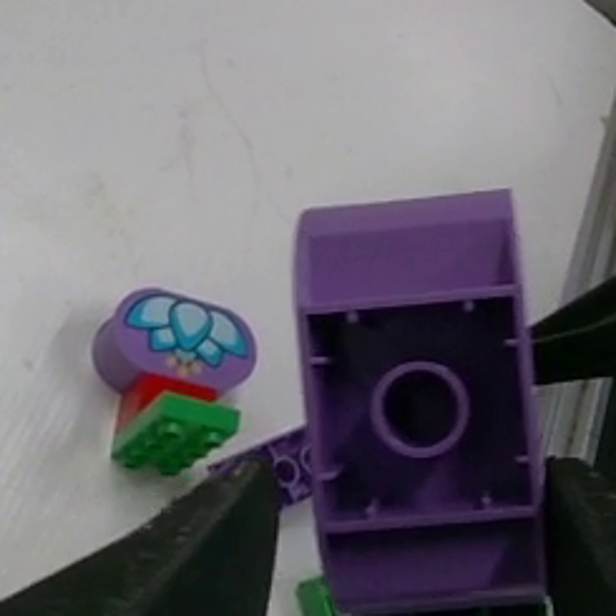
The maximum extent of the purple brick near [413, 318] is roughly 58mm.
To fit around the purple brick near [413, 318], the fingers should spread 31mm.
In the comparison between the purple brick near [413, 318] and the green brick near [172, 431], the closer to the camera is the purple brick.
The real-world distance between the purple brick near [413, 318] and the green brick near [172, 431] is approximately 253mm.
